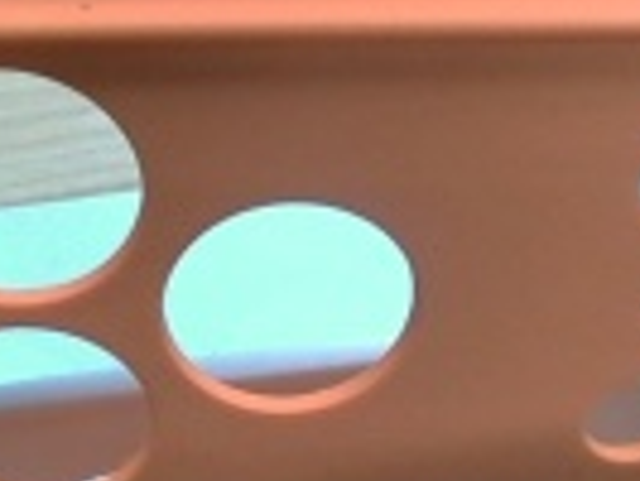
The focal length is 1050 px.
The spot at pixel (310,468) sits 74 millimetres from the camera.
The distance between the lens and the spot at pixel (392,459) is 74 millimetres.
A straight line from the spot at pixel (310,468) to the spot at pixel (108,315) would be 18 millimetres long.
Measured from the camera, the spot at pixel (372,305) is 228 millimetres away.
